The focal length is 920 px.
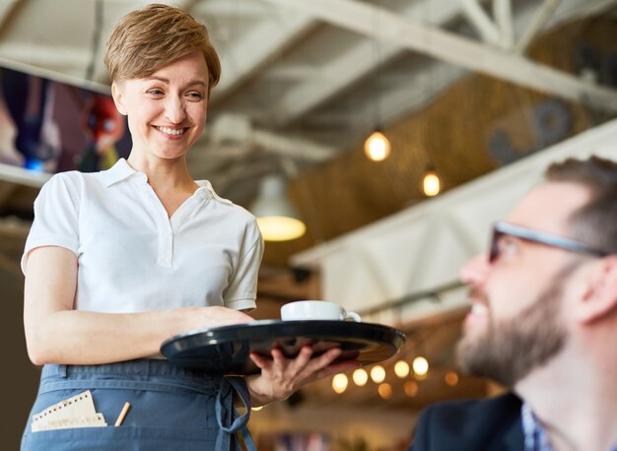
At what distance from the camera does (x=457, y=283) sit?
23.2 feet

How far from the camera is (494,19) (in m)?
7.38

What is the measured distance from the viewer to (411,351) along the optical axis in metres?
9.38

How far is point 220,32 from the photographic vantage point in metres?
7.24

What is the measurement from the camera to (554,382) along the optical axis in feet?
3.42

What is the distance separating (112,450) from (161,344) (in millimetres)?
163

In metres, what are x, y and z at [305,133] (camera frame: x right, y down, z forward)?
(-0.03, -0.92, 9.20)

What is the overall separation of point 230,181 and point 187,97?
25.5ft

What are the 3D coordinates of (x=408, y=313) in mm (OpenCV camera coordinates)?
(825, 728, 7629)

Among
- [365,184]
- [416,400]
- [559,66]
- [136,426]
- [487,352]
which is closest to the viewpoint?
[487,352]

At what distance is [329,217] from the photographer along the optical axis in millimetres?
8305

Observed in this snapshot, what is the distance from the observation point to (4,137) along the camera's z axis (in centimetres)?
482

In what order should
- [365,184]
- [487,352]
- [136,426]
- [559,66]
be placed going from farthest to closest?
[365,184], [559,66], [136,426], [487,352]

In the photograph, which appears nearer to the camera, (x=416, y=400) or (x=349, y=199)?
(x=349, y=199)

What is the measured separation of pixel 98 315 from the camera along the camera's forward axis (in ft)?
4.15

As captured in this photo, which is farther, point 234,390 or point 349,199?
point 349,199

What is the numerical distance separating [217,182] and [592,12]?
14.0ft

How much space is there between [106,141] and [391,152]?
291 cm

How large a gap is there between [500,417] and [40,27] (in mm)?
6733

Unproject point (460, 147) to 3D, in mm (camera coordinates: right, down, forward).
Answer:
(1080, -556, 6559)

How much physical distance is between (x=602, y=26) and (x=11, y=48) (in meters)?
4.44

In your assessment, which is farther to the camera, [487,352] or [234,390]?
[234,390]

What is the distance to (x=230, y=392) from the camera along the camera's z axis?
1414 millimetres
